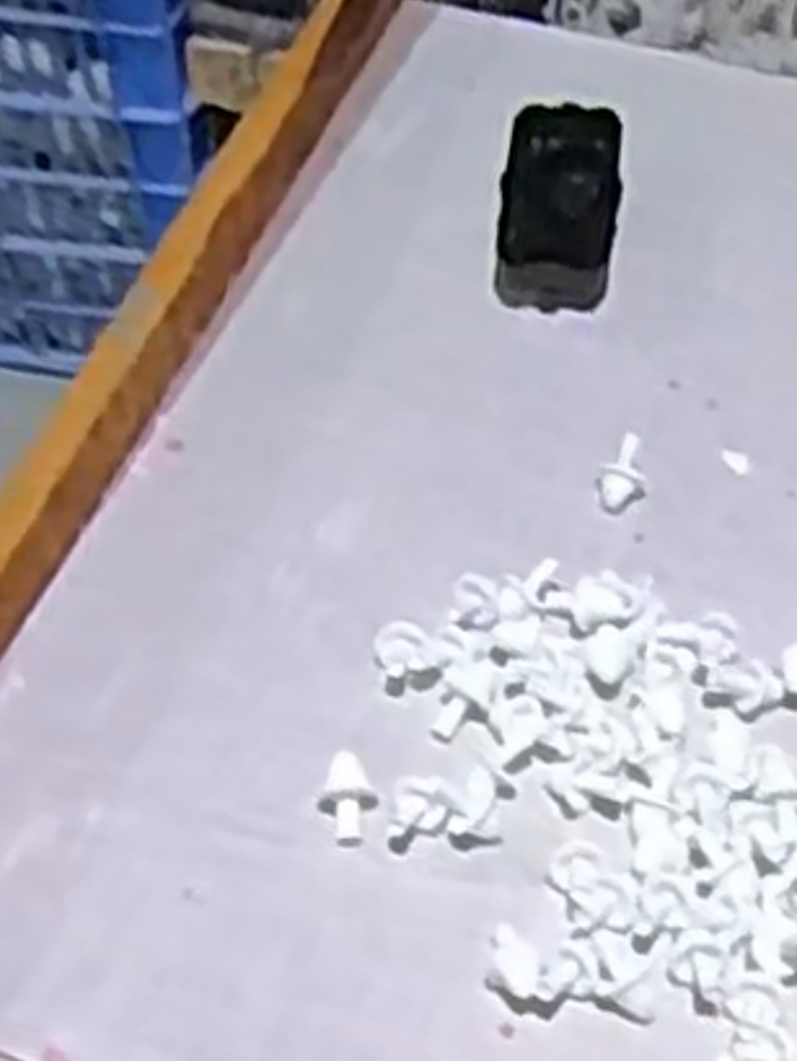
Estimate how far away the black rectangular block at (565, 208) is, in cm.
78.5
